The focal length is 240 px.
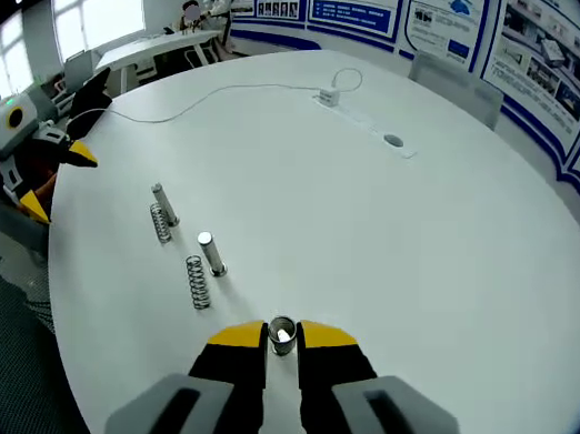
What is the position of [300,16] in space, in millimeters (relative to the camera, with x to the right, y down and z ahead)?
(151, -2440, 2067)

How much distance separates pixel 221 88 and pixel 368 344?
60.1cm

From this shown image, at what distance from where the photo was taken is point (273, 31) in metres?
2.545

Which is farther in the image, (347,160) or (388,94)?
(388,94)

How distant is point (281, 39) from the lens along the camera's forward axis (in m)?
2.542

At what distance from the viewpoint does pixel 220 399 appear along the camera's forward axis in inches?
1.84

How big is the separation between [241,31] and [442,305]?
14.486 feet

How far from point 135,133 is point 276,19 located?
10.569 ft

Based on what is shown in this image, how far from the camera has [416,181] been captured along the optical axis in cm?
32.6

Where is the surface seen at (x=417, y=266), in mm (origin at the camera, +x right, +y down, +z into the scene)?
(143, 57, 233)

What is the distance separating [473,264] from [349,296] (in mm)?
189

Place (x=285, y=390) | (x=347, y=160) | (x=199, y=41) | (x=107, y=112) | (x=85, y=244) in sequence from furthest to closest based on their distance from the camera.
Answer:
(x=199, y=41) > (x=107, y=112) > (x=347, y=160) > (x=85, y=244) > (x=285, y=390)

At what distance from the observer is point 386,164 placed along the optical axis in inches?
13.55

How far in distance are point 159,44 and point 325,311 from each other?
86.20 inches

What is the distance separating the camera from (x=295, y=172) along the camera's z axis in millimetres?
314

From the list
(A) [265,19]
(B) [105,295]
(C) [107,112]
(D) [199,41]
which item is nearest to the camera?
(B) [105,295]

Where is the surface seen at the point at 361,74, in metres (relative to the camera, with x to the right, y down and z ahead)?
(0.249, -0.484, 0.668)

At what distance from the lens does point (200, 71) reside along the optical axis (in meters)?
0.624

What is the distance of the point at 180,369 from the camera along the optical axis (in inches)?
6.07

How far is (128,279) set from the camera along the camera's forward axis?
199mm

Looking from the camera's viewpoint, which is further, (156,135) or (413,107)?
(413,107)

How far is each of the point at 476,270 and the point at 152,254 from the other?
394 millimetres

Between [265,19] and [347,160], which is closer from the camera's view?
[347,160]
